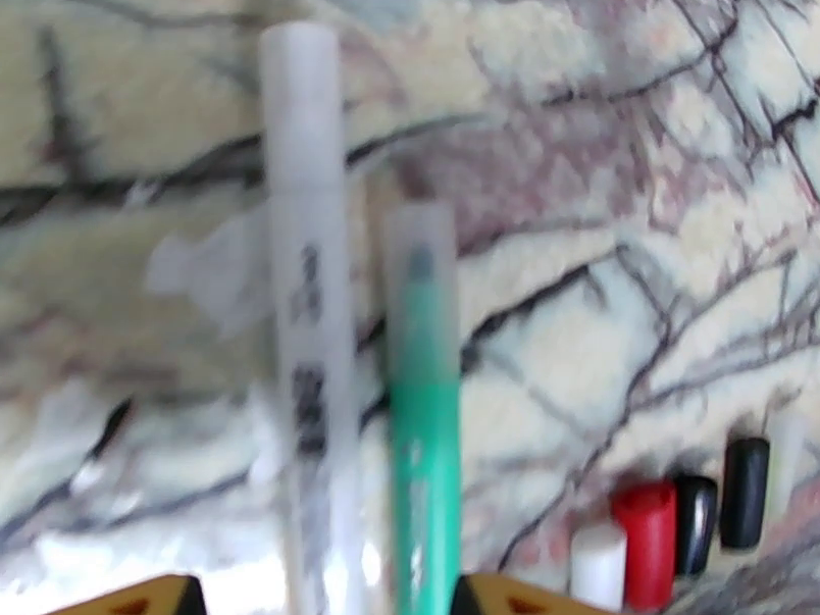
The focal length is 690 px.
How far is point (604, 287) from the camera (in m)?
0.161
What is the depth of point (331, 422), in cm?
12.7
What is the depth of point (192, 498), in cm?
13.5
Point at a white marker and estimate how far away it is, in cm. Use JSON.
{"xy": [301, 52], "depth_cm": 12.1}
